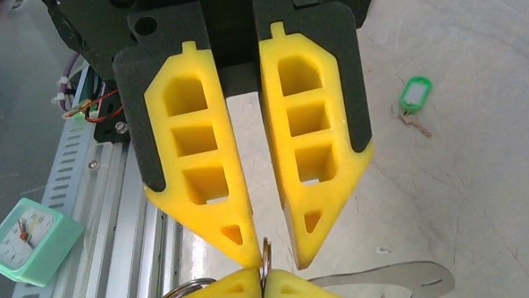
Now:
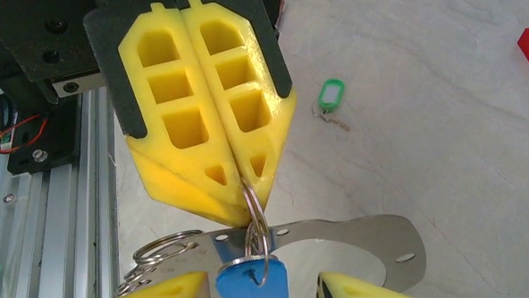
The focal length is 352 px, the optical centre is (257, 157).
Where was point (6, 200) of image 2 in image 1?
[91, 165]
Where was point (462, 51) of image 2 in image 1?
out of view
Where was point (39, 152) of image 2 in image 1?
[121, 124]
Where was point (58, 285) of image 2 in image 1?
[128, 252]
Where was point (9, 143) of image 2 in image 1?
[96, 112]
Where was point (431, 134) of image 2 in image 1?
[528, 152]
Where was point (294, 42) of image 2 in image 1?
[381, 30]
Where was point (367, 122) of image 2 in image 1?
[453, 129]
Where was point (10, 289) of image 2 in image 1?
[89, 247]
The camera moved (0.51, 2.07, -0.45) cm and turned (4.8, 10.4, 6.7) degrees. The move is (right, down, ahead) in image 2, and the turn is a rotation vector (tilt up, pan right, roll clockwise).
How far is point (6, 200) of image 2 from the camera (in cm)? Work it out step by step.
Same point in image 1: (91, 165)
Lens distortion: small
Without the rotation = (91, 165) rotated by (-4.8, -10.4, -6.7) degrees = (7, 223)
Shift in y = 223 - 200 = 23 px
Pixels from centre = 223 - 157 = 66 px
Depth = (focal length * move down - pixels from centre * move ahead) / shift = (352 * 2.07 - 66 * (-0.45)) / 23 = (728.64 - (-29.7)) / 23 = 758.34 / 23 = 33.0 cm
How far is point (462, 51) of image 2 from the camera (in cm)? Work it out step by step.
Same point in image 1: out of view, so can't triangulate
Depth by eye ~ 39.8 cm
